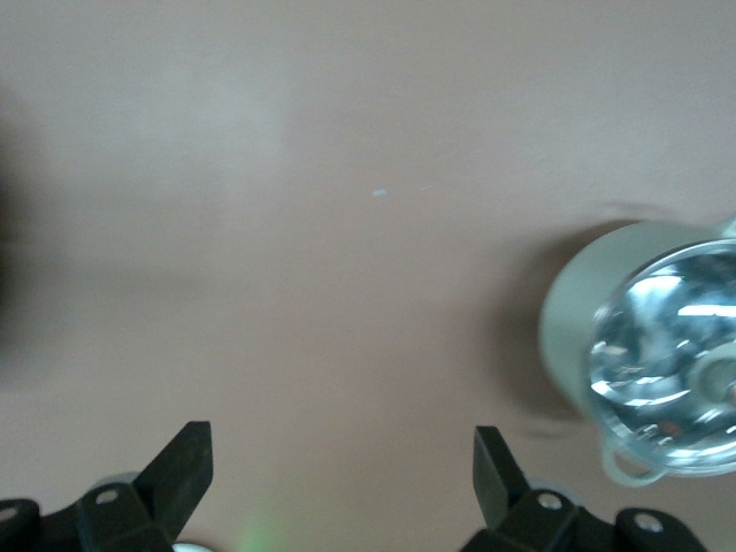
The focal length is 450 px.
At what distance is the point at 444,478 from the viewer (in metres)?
0.61

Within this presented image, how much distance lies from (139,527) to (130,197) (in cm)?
53.1

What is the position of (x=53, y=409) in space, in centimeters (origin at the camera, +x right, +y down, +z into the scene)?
(-43.5, 17.6, 60.4)

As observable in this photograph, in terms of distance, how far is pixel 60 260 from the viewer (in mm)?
555

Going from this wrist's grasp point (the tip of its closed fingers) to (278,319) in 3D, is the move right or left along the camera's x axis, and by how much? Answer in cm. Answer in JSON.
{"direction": "left", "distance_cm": 10.7}

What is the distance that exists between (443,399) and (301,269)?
25.0 centimetres

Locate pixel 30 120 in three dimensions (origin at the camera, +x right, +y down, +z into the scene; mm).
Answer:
(-399, -188, 517)

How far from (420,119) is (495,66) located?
0.10 m

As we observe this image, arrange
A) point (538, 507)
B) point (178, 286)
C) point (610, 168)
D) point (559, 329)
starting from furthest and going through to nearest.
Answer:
point (178, 286)
point (610, 168)
point (559, 329)
point (538, 507)

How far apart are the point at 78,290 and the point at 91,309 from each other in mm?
29

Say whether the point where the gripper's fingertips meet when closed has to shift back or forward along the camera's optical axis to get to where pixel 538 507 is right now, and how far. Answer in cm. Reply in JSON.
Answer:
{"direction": "back", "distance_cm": 6.2}

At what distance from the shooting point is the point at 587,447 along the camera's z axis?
1.954 ft

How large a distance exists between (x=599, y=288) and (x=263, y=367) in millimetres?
406

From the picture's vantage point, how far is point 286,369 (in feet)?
1.91

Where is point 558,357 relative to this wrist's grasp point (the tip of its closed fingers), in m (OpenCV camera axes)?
(0.215, 0.021, 0.323)

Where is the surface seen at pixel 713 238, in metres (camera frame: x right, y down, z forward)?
(0.310, -0.038, 0.401)

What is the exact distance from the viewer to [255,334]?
0.57 metres

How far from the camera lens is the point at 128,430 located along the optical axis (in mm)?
608

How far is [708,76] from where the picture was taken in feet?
1.61

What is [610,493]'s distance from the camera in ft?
2.00

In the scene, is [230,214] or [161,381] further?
[161,381]

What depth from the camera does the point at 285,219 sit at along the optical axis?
0.54m

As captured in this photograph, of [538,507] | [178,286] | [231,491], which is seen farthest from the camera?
[231,491]

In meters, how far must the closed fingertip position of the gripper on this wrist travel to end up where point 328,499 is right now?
0.52

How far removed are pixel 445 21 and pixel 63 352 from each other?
625mm

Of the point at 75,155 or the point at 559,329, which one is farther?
the point at 75,155
